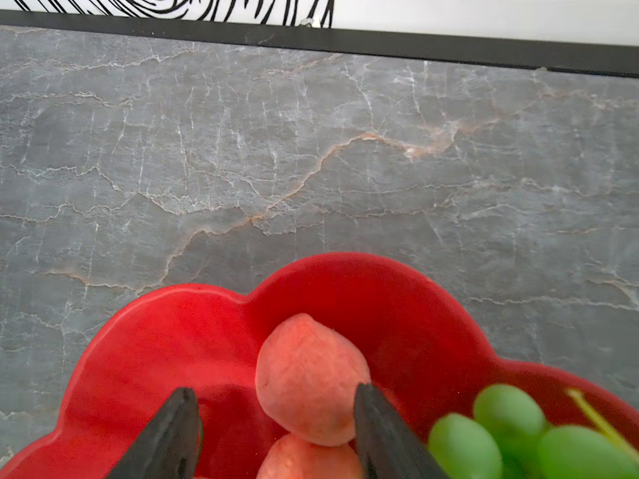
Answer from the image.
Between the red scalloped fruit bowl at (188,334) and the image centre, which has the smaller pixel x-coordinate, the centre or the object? the object
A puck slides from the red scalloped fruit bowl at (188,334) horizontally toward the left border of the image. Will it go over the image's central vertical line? no
